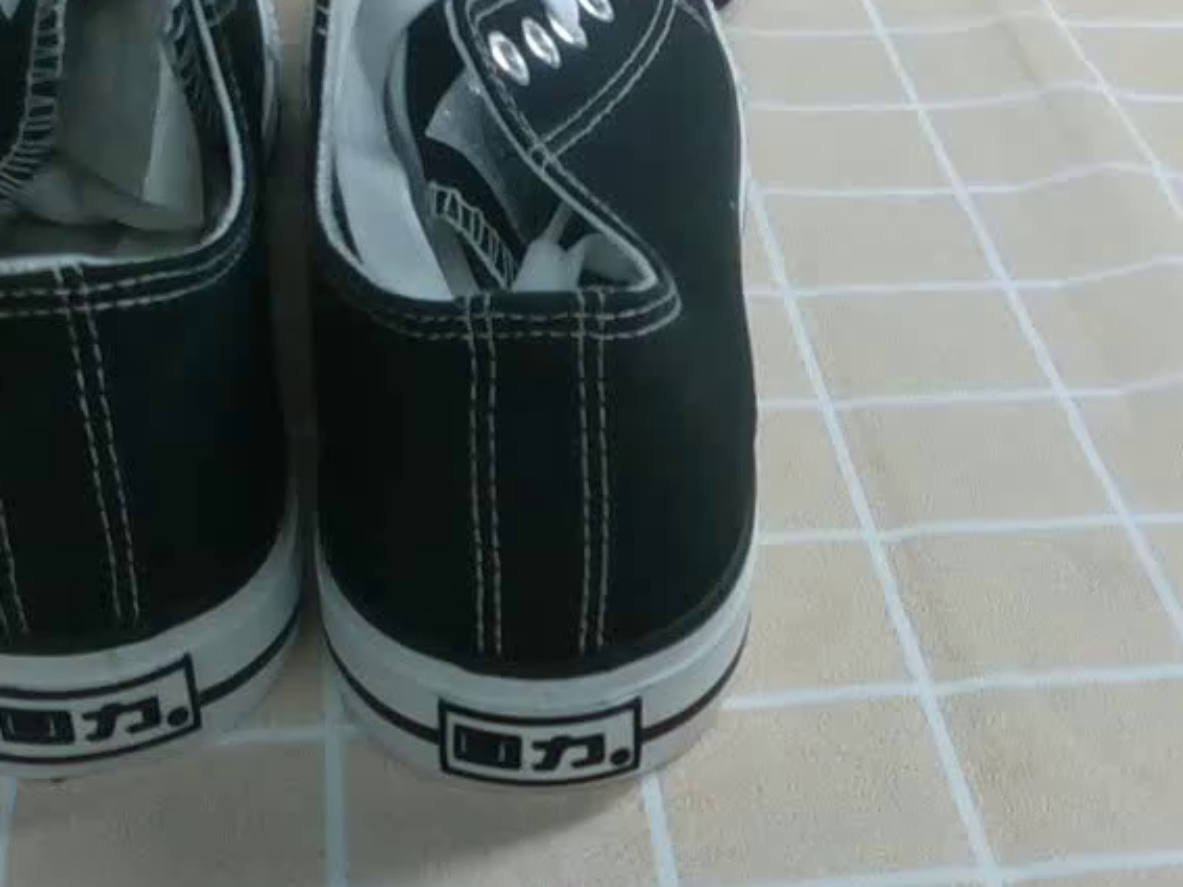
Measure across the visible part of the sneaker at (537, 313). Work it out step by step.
True size: about 6.2 cm
Endpoints: (317, 317), (744, 310)
Size in pixels = sqrt((744 - 317)^2 + (317 - 310)^2) = 427 px
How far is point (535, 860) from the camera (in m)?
0.28
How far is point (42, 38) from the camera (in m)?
0.29
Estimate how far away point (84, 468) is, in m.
0.26
